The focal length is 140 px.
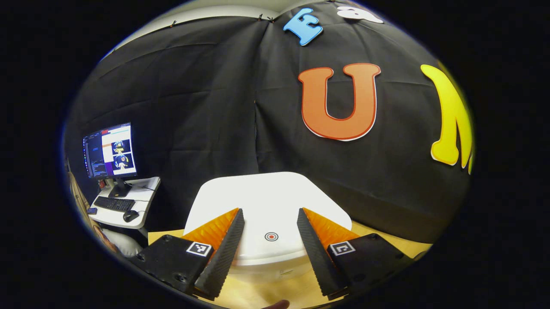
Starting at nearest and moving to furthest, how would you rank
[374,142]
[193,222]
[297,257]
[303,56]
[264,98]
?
[297,257], [193,222], [374,142], [303,56], [264,98]

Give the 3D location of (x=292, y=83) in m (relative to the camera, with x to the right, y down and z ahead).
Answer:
(0.076, -0.348, 0.479)

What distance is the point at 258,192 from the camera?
0.694 ft

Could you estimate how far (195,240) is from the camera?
7.3cm

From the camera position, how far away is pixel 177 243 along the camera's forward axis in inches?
2.22

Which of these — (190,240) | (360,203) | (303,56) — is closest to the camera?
(190,240)

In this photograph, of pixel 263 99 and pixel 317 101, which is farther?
pixel 263 99

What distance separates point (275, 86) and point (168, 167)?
0.739 m

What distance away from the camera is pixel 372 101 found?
0.883ft

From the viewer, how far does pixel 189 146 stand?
0.614m

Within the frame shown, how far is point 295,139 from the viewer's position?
0.522m

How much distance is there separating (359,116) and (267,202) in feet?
1.129

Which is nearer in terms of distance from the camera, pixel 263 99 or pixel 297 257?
pixel 297 257

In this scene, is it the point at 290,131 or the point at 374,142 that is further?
the point at 290,131

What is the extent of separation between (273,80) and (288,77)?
8.4 centimetres

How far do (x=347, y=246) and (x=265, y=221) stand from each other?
0.109 m

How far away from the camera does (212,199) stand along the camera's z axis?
0.617ft

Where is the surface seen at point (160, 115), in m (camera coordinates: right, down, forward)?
(-0.591, -0.255, 0.501)

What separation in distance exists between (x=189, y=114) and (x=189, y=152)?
0.228 m

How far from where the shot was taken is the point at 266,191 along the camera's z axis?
0.706 ft

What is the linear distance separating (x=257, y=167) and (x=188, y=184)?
0.424m

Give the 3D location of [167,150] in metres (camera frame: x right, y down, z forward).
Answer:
(-0.575, -0.051, 0.580)

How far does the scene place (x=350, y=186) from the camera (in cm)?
37.3
